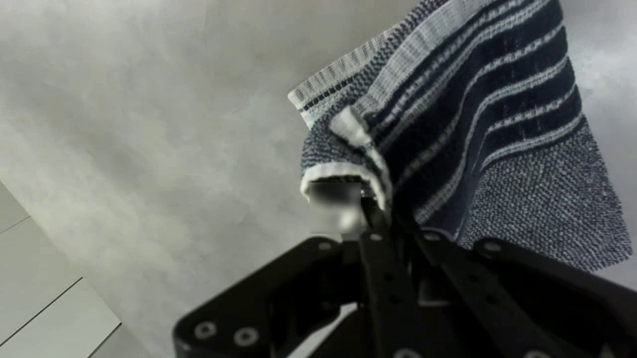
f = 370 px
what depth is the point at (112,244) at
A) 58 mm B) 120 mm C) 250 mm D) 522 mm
D
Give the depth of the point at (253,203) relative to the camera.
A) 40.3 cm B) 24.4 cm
A
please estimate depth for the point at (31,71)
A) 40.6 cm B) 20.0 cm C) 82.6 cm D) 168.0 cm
A
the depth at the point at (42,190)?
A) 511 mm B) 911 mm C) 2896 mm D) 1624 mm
A
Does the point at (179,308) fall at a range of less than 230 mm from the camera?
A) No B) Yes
A
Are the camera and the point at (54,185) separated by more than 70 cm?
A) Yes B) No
B
